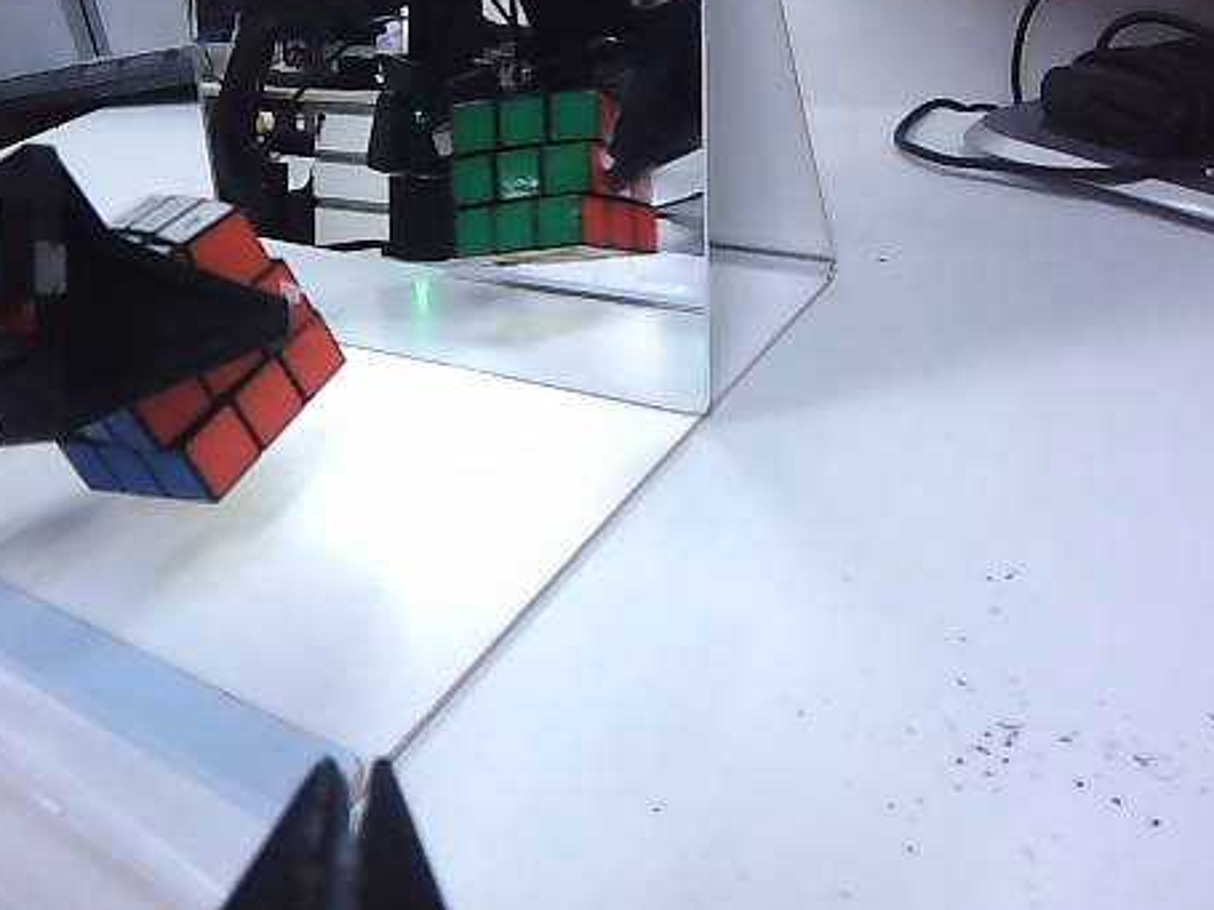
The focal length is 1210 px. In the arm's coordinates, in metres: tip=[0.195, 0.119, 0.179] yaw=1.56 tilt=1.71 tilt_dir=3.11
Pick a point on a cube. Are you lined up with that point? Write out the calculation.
Cube: at (204, 380)
Where the gripper would land if lowered vertically: below the image
Offset right in the image ~ -0.070 m
Offset up in the image ~ 0.194 m
Image right, in the arm's axes = (cos(yaw), sin(yaw)) = (cos(1.56), sin(1.56)) = (0.011, 1.000)
Image up, in the arm's axes = (-sin(yaw), cos(yaw)) = (-1.000, 0.011)
Move = offset right * image right + offset up * image up = -0.070 * (0.011, 1.000) + 0.194 * (-1.000, 0.011) = (-0.195, -0.068) m
New position = tip + move = (0.195, 0.119) + (-0.195, -0.068) = (0.000, 0.051) m
Length of the move = sqrt((-0.195)**2 + (-0.068)**2) = 0.207 m
Lined up (within 0.02 m)? 0.207 >= 0.02, so no
